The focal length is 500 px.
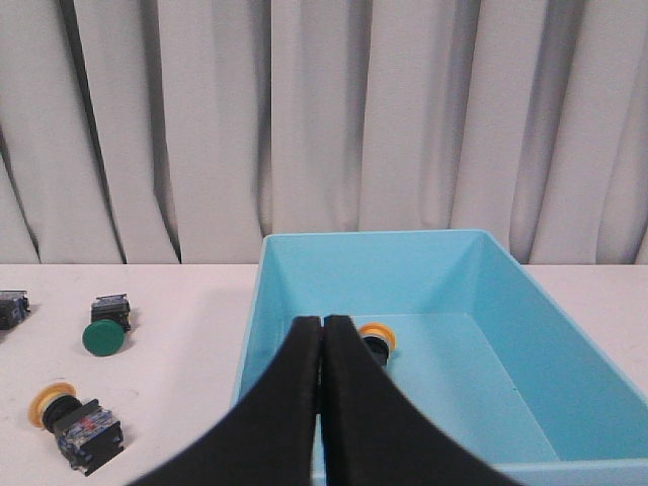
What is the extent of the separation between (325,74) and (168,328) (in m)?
0.341

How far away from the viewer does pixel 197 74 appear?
0.574 meters

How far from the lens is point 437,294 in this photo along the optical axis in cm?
55.6

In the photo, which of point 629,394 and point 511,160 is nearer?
point 629,394

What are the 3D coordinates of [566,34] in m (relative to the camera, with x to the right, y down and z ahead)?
(0.283, -0.226, 0.580)

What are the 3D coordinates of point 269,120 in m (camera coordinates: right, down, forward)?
(-0.064, -0.138, 0.627)

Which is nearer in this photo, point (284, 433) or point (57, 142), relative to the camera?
point (284, 433)

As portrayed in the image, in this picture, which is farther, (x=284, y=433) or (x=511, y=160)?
(x=511, y=160)

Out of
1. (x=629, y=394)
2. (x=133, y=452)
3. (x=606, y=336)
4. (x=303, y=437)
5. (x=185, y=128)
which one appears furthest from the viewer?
(x=185, y=128)

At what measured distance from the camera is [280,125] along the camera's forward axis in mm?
600

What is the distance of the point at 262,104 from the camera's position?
616mm

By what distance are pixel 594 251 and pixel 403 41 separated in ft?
1.264

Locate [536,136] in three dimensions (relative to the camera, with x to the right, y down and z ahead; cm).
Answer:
(26.8, -11.8, 62.5)

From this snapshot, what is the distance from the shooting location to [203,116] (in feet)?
1.956

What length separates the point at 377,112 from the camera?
1.941ft

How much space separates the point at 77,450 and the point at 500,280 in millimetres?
385

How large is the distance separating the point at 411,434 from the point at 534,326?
388 millimetres

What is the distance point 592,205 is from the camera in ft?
2.089

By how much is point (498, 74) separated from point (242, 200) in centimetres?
34.4

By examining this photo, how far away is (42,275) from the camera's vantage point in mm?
669

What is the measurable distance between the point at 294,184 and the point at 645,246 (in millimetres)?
480

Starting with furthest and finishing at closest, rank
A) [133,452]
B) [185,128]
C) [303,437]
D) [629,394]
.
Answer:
1. [185,128]
2. [133,452]
3. [629,394]
4. [303,437]

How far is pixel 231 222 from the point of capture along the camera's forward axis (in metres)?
0.669
